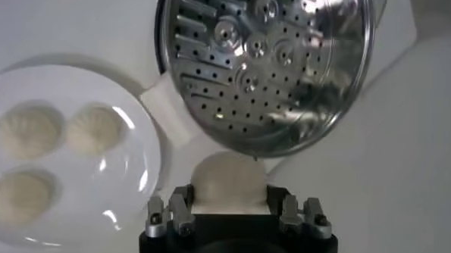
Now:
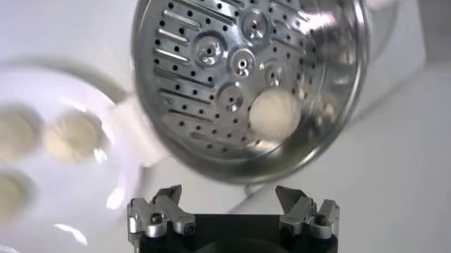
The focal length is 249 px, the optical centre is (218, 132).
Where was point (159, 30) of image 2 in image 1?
[178, 17]
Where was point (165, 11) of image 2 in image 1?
out of view
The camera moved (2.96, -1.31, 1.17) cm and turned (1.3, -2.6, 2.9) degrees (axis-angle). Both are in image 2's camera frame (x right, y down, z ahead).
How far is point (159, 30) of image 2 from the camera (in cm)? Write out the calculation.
Same point in image 1: (178, 17)
Lens distortion: small
Without the rotation = (178, 17) rotated by (-1.3, 2.6, -2.9) degrees = (184, 26)
Parallax in x = 184 − 159 = 25 px
Pixels from centre = 184 − 218 = -34 px
Depth = (focal length × move right − pixels from centre × move ahead) / parallax = (249 × 2.96 − (-34) × 1.17) / 25 = (737.04 − (-39.78)) / 25 = 776.82 / 25 = 31.1 cm
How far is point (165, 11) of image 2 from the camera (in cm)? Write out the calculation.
Same point in image 1: out of view, so can't triangulate
Depth by eye ≈ 30.9 cm
